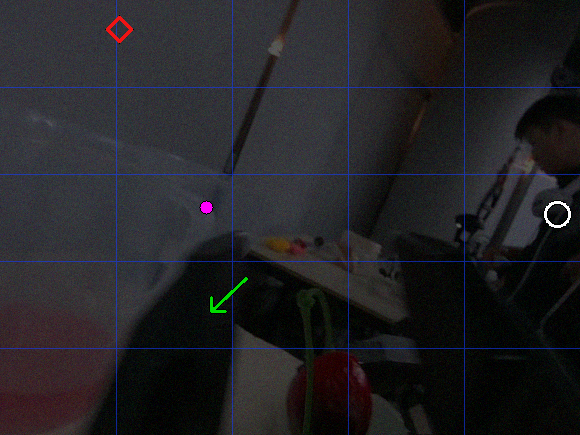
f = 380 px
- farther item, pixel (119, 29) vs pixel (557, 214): Pixel (557, 214)
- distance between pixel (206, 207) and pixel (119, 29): 27.9 inches
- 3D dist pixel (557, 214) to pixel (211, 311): 48.2 inches
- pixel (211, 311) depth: 2.6 inches
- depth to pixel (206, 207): 13.7 inches
